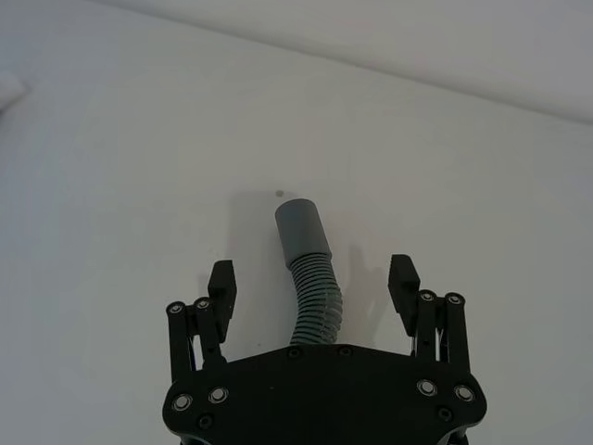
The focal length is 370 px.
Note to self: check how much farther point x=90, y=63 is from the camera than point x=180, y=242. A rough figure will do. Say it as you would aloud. Three inches
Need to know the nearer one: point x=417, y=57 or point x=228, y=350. Point x=228, y=350
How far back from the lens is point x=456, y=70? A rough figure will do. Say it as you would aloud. Eleven inches
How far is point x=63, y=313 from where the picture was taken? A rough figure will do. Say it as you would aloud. Nine inches
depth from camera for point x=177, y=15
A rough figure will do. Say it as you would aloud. Fourteen inches
